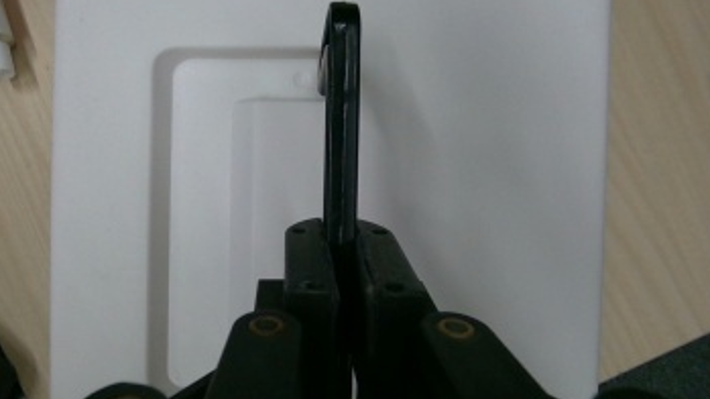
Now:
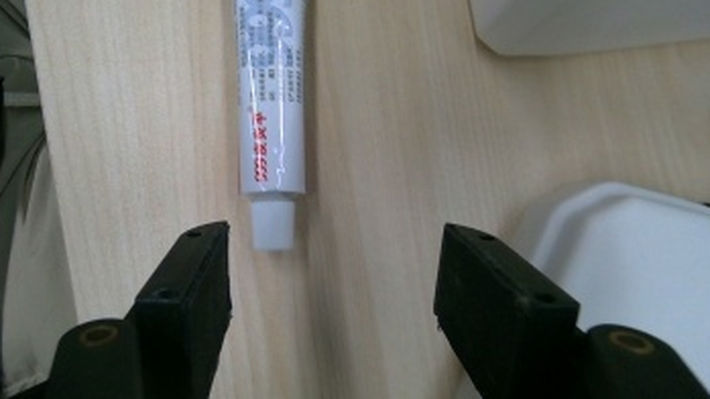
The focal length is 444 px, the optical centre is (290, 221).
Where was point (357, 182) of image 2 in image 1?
[53, 25]
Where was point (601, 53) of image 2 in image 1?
out of view
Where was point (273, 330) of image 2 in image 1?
[30, 132]
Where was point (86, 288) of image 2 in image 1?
out of view
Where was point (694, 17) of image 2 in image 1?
out of view
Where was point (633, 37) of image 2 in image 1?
out of view
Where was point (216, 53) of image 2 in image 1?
out of view
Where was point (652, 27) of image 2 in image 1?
out of view
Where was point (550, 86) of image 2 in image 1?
out of view
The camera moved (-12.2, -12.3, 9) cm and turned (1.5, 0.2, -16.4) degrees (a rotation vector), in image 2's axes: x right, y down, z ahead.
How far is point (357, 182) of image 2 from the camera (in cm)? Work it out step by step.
Same point in image 1: (53, 25)
Lens distortion: small
With the camera's turn undone = (53, 25) rotated by (-1.5, -0.2, 16.4) degrees = (117, -20)
Shift in x = 117 - 357 = -240 px
Pixels from centre = 117 - 290 = -173 px
Depth = (focal length * move right - pixels from centre * move ahead) / shift = (444 * (-12.2) - (-173) * 9) / (-240) = (-5416.8 - (-1557)) / (-240) = -3859.8 / (-240) = 16.1 cm
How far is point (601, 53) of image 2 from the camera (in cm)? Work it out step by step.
Same point in image 1: out of view, so can't triangulate
Depth: about 15.9 cm
